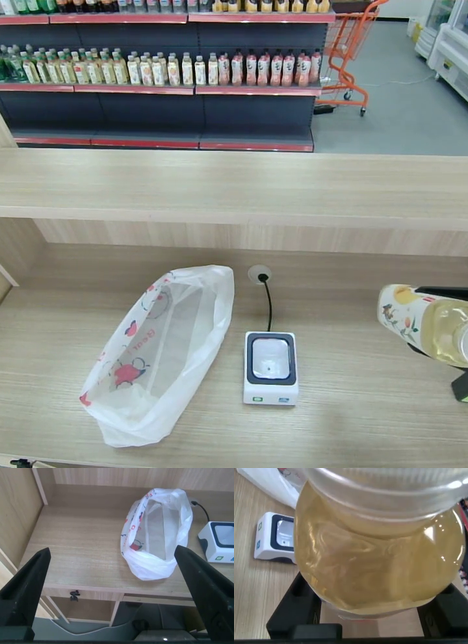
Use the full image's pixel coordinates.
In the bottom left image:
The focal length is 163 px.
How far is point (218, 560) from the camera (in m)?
0.456
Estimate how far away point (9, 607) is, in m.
0.077
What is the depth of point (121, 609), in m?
1.076
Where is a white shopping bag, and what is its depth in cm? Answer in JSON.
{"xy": [155, 531], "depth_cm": 53.2}
